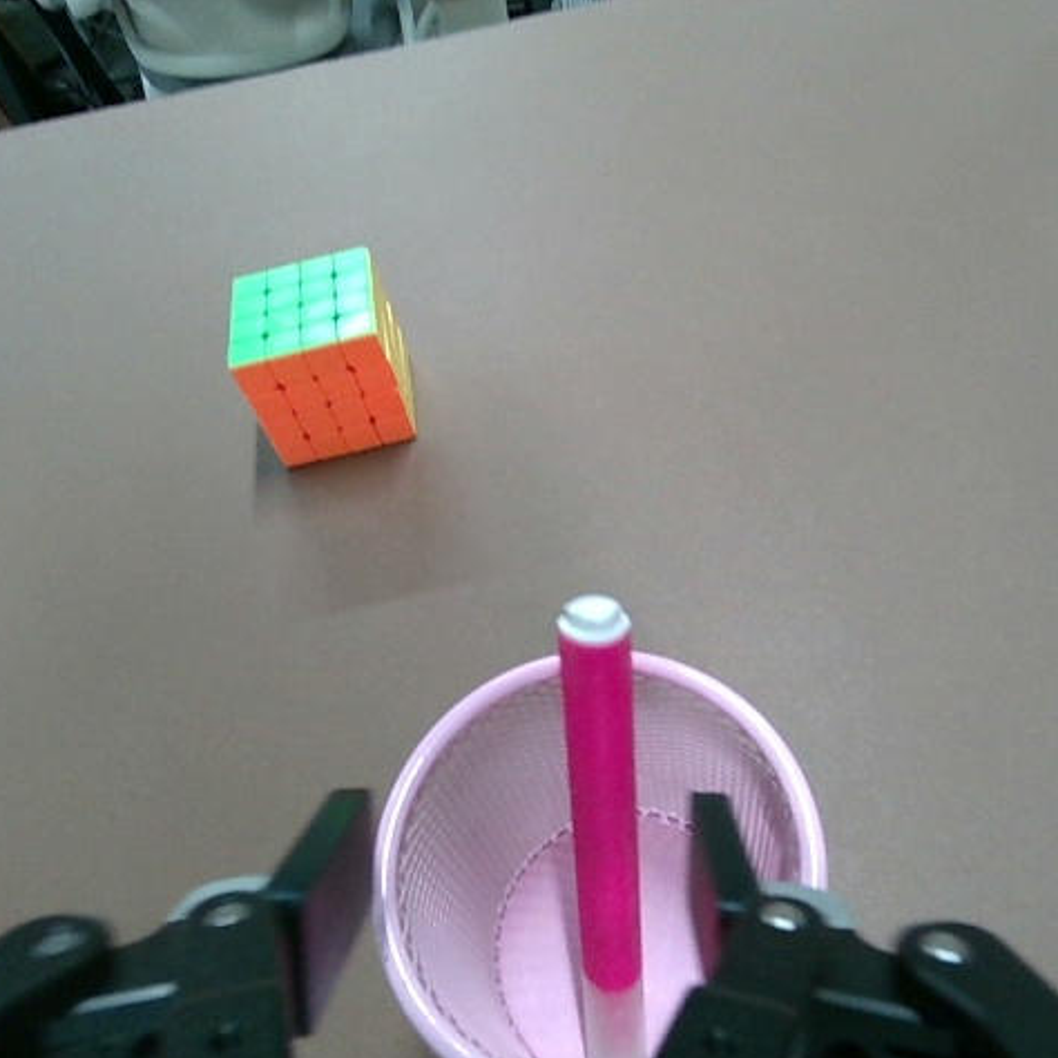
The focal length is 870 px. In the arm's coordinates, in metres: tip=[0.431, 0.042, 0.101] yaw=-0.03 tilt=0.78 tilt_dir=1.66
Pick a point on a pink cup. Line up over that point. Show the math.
Pink cup: at (525, 936)
Going straight down, the gripper lands at: (571, 951)
Gap right in the image ≈ -0.018 m
Gap up in the image ≈ 0.013 m
Image right, in the arm's axes = (cos(yaw), sin(yaw)) = (cos(-0.03), sin(-0.03)) = (1.000, -0.030)
Image up, in the arm's axes = (-sin(yaw), cos(yaw)) = (0.030, 1.000)
Move = gap right × image right + gap up × image up = -0.018 × (1.000, -0.030) + 0.013 × (0.030, 1.000) = (-0.018, 0.014) m
Target = tip + move = (0.431, 0.042) + (-0.018, 0.014) = (0.413, 0.056) m
Length of the move = √((-0.018)² + 0.014²) = 0.023 m
Lined up to begin with (within 0.02 m)? 0.023 ≥ 0.02, so no
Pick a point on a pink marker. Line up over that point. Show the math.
Pink marker: at (597, 802)
Going straight down, the gripper lands at: (571, 951)
Gap right in the image ≈ 0.011 m
Gap up in the image ≈ 0.020 m
Image right, in the arm's axes = (cos(yaw), sin(yaw)) = (cos(-0.03), sin(-0.03)) = (1.000, -0.030)
Image up, in the arm's axes = (-sin(yaw), cos(yaw)) = (0.030, 1.000)
Move = gap right × image right + gap up × image up = 0.011 × (1.000, -0.030) + 0.020 × (0.030, 1.000) = (0.012, 0.020) m
Target = tip + move = (0.431, 0.042) + (0.012, 0.020) = (0.443, 0.062) m
Length of the move = √(0.012² + 0.020²) = 0.023 m
Lined up to begin with (within 0.02 m)? 0.023 ≥ 0.02, so no
